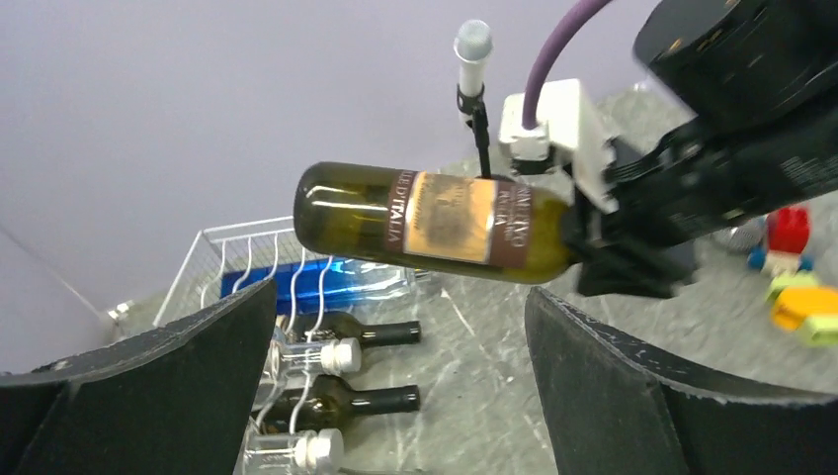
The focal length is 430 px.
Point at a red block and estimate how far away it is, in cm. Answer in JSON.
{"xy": [790, 232], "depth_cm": 51.6}
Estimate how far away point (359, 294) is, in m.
0.624
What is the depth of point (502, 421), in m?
0.491
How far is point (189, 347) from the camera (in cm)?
8.5
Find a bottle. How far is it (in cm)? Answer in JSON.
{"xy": [469, 227], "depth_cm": 29.1}
